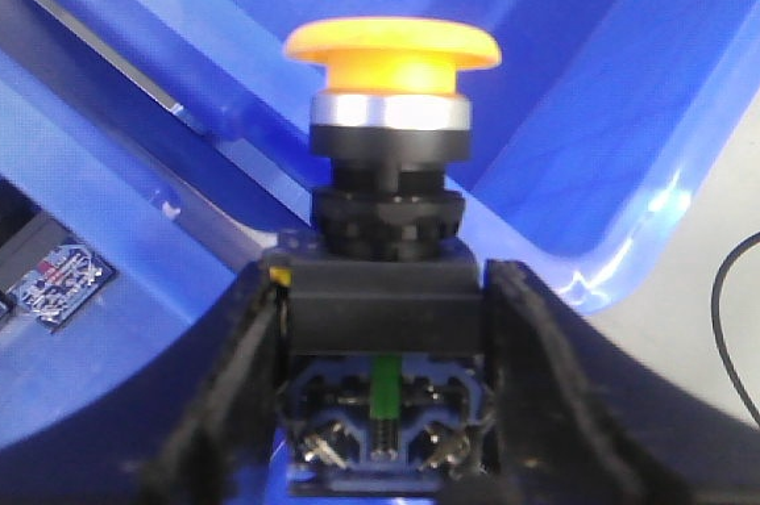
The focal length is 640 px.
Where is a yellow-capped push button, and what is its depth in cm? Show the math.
Pixel: (373, 54)
Edges: (287, 55), (499, 55)
Apparent size = 499 - 287 = 212 px
Physical size ~ 3.8 cm
Depth = focal length * physical size / apparent size = 640 * 3.8 / 212 = 11.5 cm
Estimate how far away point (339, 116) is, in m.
0.109
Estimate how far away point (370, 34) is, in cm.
10.3
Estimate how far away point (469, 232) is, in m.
0.167
